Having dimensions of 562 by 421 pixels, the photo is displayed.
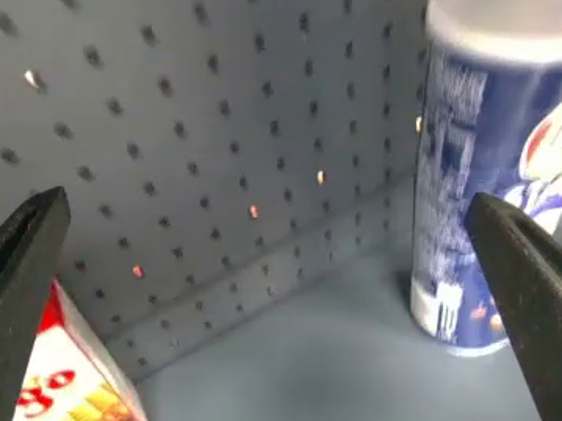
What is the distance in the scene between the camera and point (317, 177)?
306mm

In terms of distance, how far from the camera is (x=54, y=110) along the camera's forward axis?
0.202 metres

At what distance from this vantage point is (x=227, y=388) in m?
0.316

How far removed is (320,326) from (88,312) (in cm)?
15.1

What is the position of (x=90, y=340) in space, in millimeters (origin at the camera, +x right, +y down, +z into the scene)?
(-96, 66, 248)

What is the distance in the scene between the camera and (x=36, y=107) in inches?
7.77

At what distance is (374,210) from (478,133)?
14.6 cm

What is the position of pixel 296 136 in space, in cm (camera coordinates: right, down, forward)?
(0.8, -3.9, 28.1)

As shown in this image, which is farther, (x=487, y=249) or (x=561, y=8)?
(x=561, y=8)

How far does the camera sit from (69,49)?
192 millimetres

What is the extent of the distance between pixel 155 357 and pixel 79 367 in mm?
102

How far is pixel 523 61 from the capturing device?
7.18 inches

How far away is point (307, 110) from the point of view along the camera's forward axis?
0.274 meters

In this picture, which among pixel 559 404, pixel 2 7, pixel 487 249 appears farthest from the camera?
pixel 2 7

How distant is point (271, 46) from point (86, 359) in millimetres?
167

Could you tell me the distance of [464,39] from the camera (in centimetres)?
18.8

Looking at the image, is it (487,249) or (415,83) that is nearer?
(487,249)

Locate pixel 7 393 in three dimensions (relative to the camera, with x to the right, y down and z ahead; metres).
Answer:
(-0.049, 0.033, 0.086)

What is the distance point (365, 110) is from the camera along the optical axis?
11.62 inches

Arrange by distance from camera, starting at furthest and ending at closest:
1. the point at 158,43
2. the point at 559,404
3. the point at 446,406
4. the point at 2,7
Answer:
the point at 446,406 > the point at 158,43 > the point at 2,7 > the point at 559,404

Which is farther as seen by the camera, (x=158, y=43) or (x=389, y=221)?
(x=389, y=221)

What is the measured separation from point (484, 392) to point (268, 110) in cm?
20.5

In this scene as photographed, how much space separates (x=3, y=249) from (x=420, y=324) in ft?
0.952
